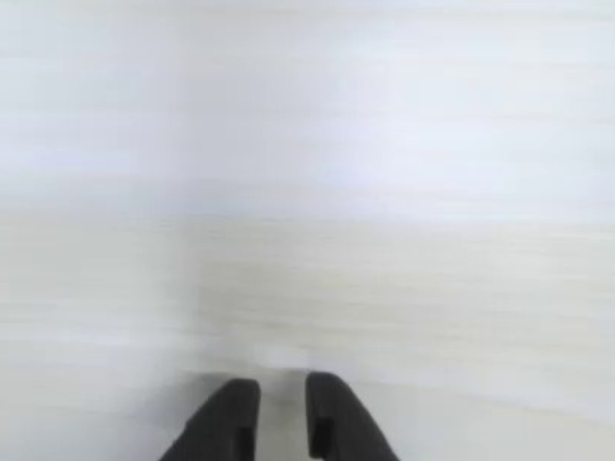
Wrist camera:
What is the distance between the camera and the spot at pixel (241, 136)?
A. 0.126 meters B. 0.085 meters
A.
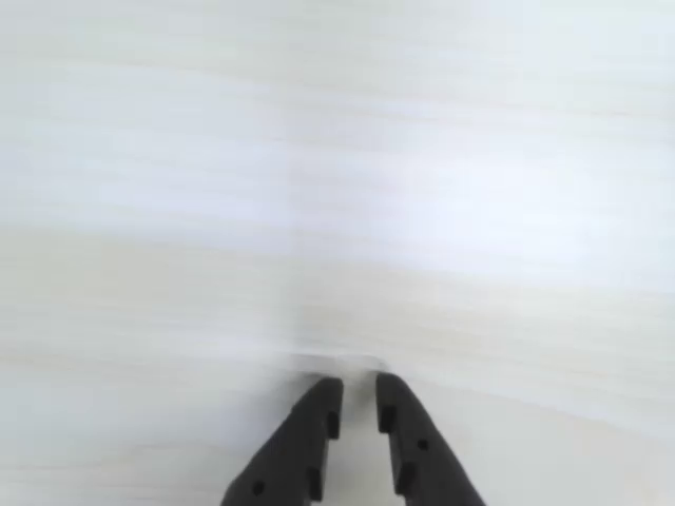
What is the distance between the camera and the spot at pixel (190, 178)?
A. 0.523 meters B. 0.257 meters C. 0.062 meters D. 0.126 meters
D.
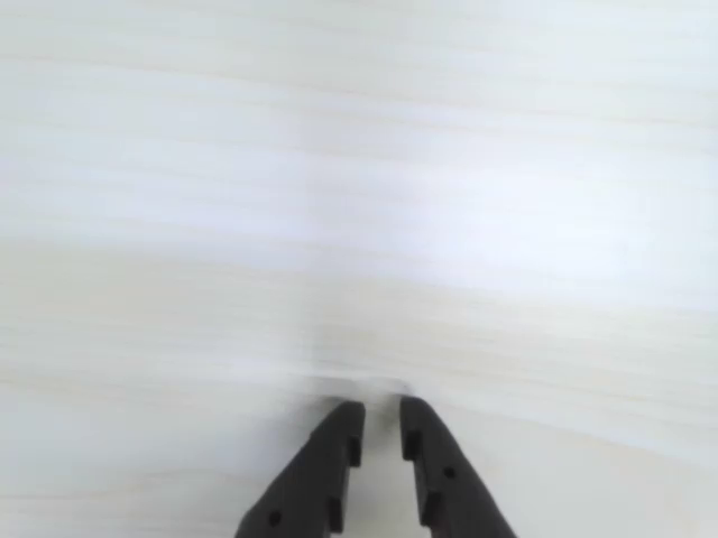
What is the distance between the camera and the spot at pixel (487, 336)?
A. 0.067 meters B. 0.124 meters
B.
